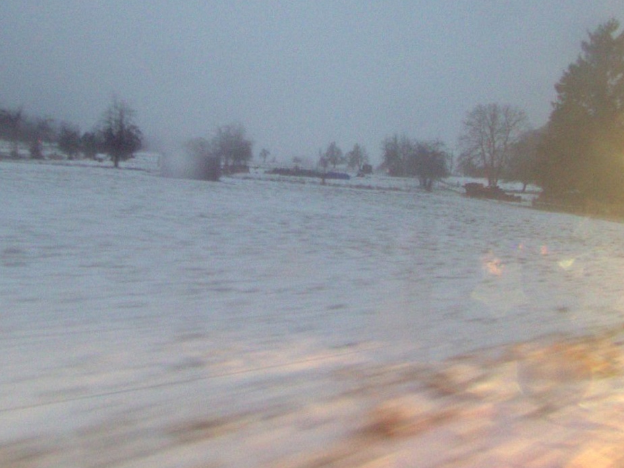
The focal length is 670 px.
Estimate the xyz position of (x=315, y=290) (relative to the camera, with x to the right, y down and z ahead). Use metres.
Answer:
(0.01, 0.88, 10.97)

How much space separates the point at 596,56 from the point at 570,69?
2826 millimetres

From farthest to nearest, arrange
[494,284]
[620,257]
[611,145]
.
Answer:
[611,145] → [620,257] → [494,284]

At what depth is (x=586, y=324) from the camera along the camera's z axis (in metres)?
10.8

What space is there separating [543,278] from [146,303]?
10.6m

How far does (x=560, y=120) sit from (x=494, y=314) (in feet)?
209

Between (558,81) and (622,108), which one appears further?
(558,81)

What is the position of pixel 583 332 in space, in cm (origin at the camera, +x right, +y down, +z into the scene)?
(350, 124, 957)

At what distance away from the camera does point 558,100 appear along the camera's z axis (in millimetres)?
69595

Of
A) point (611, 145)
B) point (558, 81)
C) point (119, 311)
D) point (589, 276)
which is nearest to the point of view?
point (119, 311)

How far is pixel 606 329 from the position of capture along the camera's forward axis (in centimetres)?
996

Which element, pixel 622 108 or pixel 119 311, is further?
pixel 622 108

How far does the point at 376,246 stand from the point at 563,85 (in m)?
58.8

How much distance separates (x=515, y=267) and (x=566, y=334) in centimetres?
858

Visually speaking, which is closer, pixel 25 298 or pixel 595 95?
pixel 25 298

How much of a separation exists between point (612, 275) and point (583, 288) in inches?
146

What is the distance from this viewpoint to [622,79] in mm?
67136

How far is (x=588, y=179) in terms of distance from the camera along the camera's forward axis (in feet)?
215

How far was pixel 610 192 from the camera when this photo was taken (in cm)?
7342

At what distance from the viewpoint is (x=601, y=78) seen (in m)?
68.3

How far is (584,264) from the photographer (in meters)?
20.8

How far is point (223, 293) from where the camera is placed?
32.1ft

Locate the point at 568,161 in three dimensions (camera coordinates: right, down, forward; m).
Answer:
(23.93, -6.74, 68.47)
